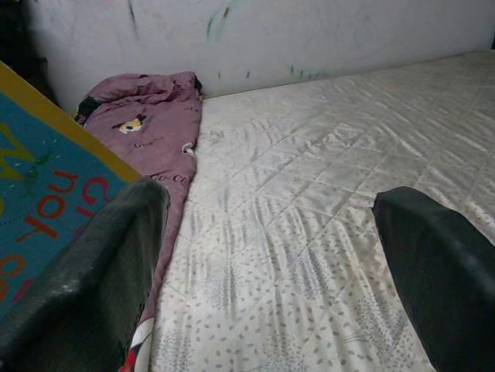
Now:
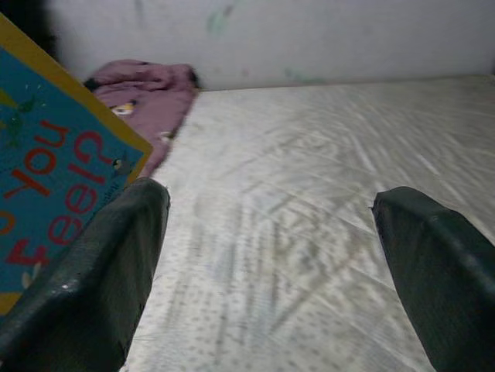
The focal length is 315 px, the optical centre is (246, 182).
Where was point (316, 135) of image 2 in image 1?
[345, 127]
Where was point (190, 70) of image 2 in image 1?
[194, 78]
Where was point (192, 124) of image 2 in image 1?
[210, 132]
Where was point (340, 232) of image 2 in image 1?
hidden
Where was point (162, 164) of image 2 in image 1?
[196, 177]
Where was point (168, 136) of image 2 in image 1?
[191, 147]
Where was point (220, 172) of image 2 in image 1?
[261, 177]
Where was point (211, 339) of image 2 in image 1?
[331, 359]
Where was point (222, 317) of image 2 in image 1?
[332, 332]
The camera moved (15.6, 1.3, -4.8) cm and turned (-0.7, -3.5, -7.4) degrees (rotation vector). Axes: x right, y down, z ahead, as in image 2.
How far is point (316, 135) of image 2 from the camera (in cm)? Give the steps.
Match in image 1: (345, 127)
Lens distortion: small
Without the rotation = (345, 127) rotated by (0.7, 3.5, 7.4) degrees = (373, 137)
Shift in x = 373 - 316 = 57 px
Pixels from centre = 373 - 246 = 127 px
Depth = (focal length * move right - pixels from centre * move ahead) / shift = (315 * 15.6 - 127 * (-4.8)) / 57 = (4914 - (-609.6)) / 57 = 5523.6 / 57 = 96.9 cm
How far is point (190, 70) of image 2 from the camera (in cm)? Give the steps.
Match in image 1: (194, 78)
Lens distortion: small
Without the rotation = (194, 78) rotated by (0.7, 3.5, 7.4) degrees = (227, 70)
Shift in x = 227 - 190 = 37 px
Pixels from centre = 227 - 246 = -19 px
Depth = (focal length * move right - pixels from centre * move ahead) / shift = (315 * 15.6 - (-19) * (-4.8)) / 37 = (4914 - 91.2) / 37 = 4822.8 / 37 = 130.3 cm
